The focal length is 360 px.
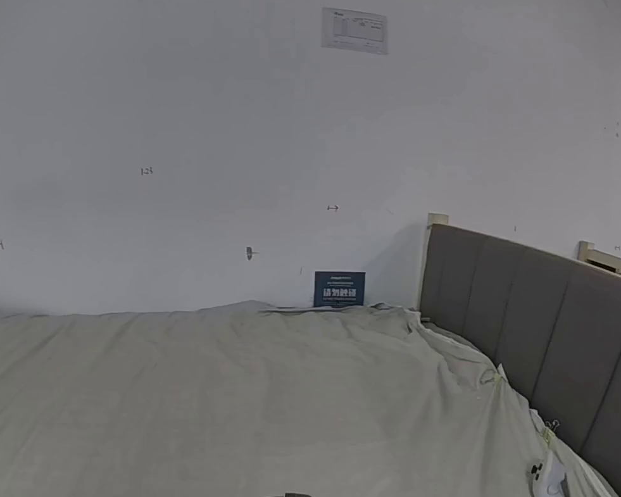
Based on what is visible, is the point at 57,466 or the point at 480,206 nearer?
the point at 57,466

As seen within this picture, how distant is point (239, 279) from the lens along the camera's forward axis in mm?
1193

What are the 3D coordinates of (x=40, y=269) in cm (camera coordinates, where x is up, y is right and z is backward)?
(-1.7, -97.6, -107.6)

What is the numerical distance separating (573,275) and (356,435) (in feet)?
1.52

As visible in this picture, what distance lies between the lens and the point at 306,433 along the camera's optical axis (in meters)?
0.51

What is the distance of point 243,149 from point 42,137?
0.72 m

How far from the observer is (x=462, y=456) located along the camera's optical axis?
17.45 inches

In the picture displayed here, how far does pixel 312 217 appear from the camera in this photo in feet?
3.94

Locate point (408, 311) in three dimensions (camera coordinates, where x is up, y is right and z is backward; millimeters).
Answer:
(-193, 315, -1115)

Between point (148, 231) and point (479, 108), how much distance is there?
1.25 m

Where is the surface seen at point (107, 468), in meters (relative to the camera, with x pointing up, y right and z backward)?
(-0.295, -0.292, -0.385)

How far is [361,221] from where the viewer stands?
1.23 m

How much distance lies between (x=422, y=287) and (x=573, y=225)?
87.1 cm

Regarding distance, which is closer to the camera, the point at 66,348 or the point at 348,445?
the point at 348,445

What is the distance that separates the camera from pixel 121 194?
1.10 metres

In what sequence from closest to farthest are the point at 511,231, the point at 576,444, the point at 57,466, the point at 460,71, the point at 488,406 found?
1. the point at 57,466
2. the point at 576,444
3. the point at 488,406
4. the point at 460,71
5. the point at 511,231

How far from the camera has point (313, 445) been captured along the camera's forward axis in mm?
478

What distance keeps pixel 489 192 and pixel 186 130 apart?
3.561ft

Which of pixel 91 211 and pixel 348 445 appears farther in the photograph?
pixel 91 211

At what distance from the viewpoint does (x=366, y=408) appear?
57.2 cm

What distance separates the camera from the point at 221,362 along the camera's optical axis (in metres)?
0.74

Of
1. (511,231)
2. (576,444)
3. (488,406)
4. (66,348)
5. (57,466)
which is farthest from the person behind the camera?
(511,231)

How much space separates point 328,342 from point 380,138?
2.352ft
